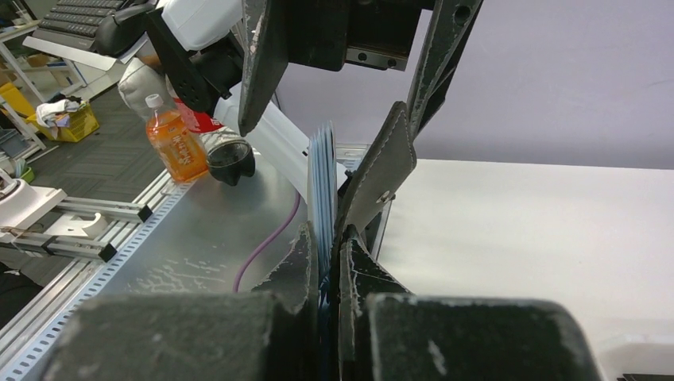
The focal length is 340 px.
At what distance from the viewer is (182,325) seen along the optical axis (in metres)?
0.033

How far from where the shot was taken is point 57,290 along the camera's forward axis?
62.2cm

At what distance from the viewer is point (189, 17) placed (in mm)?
369

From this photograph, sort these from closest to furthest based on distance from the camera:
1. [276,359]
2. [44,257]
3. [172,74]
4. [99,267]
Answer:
[276,359] < [172,74] < [99,267] < [44,257]

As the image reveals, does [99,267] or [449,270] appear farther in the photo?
[99,267]

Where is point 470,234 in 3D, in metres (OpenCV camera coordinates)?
(0.221, 0.070, 0.562)

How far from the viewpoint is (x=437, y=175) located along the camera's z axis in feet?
2.248

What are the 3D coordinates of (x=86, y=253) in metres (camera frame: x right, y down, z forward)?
(-0.477, 0.119, 0.652)

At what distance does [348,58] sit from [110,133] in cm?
340.5

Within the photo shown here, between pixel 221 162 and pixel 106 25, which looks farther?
pixel 221 162

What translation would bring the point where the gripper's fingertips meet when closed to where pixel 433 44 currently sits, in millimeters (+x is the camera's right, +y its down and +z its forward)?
(50, -89, 18)

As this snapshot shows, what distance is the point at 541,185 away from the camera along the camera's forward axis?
61.7cm

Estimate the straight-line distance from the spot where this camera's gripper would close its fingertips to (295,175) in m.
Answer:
0.323

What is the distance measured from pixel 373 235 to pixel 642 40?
506 mm

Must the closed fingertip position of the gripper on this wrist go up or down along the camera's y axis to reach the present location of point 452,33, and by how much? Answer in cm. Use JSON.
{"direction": "up", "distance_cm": 9.4}

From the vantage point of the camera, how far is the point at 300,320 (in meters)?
0.045

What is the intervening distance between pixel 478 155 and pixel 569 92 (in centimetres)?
19.7

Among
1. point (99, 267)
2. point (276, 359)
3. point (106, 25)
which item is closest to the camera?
point (276, 359)

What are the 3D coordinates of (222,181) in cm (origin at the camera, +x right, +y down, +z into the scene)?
(-24.9, -2.3, 76.1)

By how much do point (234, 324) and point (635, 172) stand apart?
78.4 cm

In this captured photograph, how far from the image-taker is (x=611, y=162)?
25.77 inches

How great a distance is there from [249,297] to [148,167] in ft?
8.959

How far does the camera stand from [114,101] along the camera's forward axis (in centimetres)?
356.3

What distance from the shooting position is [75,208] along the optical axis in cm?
78.2

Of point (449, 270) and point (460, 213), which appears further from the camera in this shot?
point (460, 213)

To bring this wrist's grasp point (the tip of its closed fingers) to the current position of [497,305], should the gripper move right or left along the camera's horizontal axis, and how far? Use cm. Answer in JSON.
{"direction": "right", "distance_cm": 1.8}

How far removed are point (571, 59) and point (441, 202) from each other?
315mm
